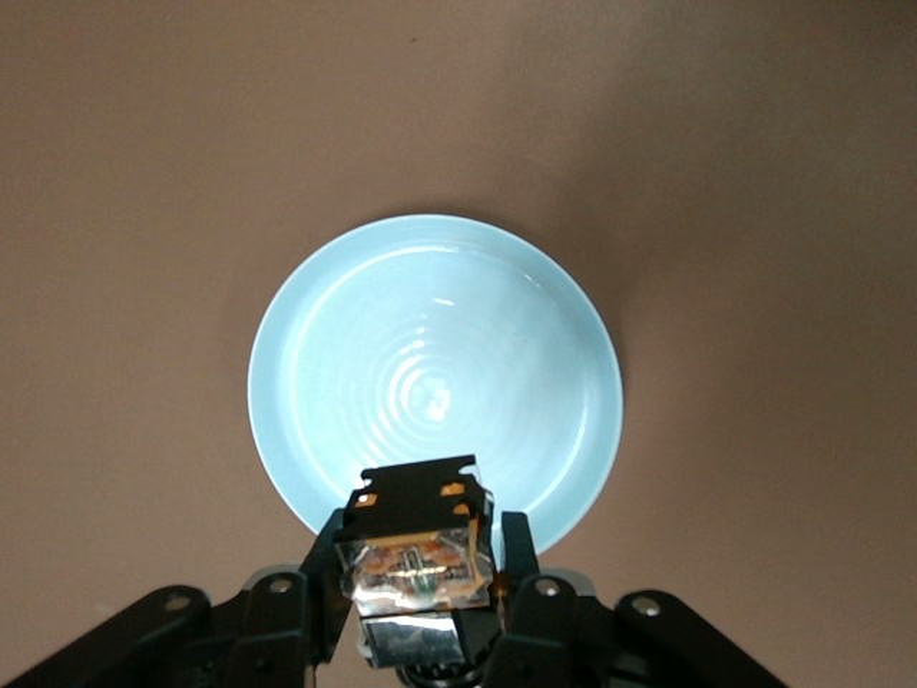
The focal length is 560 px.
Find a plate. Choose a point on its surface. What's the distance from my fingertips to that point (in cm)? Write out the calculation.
Where the fingertips would meet: at (428, 560), depth ~ 16.4 cm
Plate: at (424, 337), depth ~ 28.2 cm
Forward = object depth - fingertip depth = 28.2 - 16.4 = 11.8 cm
Right of the fingertips ~ -0.9 cm
Down from the fingertips ~ -6.9 cm
Distance = sqrt(forward**2 + right**2 + down**2) = sqrt(11.8**2 + (-0.9)**2 + (-6.9)**2) = 13.7 cm
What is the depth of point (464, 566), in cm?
12.4
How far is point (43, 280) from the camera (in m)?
0.301
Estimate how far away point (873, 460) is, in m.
0.275
